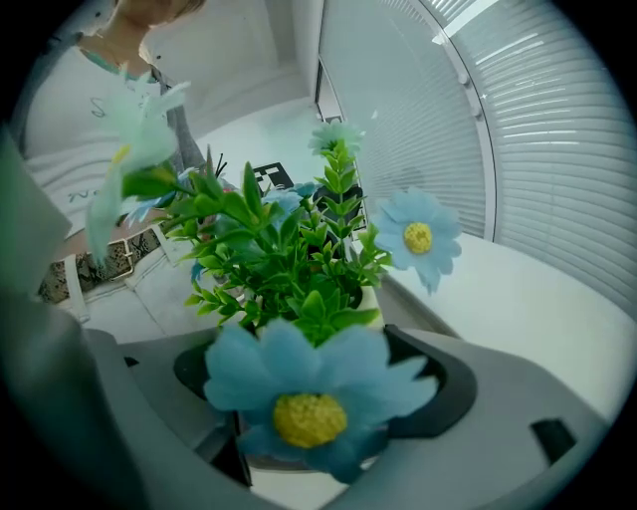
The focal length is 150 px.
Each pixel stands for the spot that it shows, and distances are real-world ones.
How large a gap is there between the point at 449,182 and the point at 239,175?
2.472 metres

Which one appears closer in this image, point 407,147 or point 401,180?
point 407,147

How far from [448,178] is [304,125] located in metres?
2.248

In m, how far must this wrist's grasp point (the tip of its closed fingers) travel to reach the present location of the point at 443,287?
0.228

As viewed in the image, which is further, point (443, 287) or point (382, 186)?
point (382, 186)

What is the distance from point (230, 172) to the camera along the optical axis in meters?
1.942

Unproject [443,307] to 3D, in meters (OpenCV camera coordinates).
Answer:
(0.172, 0.073, 0.167)

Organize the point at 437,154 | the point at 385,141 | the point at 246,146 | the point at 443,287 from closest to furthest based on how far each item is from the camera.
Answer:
1. the point at 443,287
2. the point at 437,154
3. the point at 385,141
4. the point at 246,146

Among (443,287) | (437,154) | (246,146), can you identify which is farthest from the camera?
(246,146)

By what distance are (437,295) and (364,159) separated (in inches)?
44.73

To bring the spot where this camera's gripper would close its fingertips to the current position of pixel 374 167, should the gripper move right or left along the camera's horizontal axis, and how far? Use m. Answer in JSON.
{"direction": "right", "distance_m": 0.387}

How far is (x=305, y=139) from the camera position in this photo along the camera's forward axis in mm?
1887

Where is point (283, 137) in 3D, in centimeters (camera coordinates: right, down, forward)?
(-52.4, -170.5, 186.5)

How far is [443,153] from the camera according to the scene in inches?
15.04

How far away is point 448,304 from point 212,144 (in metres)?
3.031

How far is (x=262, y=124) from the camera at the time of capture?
1773 mm

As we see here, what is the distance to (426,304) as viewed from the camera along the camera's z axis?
0.184 meters

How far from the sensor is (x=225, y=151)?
1829 mm

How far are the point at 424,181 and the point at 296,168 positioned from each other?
192.2cm

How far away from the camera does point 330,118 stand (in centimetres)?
174.1

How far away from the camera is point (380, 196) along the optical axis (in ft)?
3.192

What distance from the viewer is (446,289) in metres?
0.194

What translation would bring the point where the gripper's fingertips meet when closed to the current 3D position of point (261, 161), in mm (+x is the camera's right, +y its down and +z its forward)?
(-846, -1419, 1848)

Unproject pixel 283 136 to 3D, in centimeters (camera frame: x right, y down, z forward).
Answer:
(-52.4, -171.9, 185.9)

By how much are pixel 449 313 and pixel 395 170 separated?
801 millimetres

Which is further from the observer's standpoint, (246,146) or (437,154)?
(246,146)
